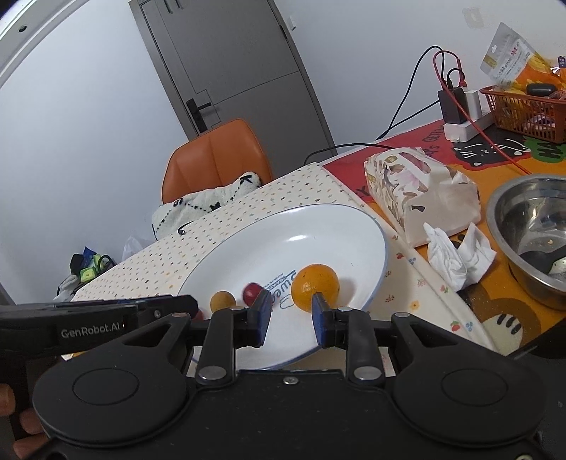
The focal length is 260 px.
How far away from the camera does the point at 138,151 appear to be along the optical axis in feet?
4.879

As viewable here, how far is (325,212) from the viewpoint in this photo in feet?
0.923

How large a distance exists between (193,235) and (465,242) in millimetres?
449

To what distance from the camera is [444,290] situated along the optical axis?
6.81 inches

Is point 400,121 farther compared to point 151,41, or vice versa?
point 151,41

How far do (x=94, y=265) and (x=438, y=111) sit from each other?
2.175 metres

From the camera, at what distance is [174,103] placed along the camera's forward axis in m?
1.416

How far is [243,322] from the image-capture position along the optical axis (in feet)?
0.323

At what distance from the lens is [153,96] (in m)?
1.368

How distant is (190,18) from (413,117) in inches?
58.96

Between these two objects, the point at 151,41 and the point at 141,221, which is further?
the point at 141,221

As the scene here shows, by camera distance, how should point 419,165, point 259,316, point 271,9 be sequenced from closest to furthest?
1. point 259,316
2. point 419,165
3. point 271,9

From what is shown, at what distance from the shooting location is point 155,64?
1.265m

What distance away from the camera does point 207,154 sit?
95.3 centimetres

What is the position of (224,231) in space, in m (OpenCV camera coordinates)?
(-0.112, -0.003, 0.437)

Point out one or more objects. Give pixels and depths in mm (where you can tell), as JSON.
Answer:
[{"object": "mandarin", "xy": [315, 283], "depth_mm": 195}, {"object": "tissue pack", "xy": [421, 191], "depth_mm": 209}, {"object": "yellow fruit", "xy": [223, 301]}, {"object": "steel bowl", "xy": [531, 234]}, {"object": "red fruit", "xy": [252, 292]}]

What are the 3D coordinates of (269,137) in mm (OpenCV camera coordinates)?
(-145, -638, 1661)

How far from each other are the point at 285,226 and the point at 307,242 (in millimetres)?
37
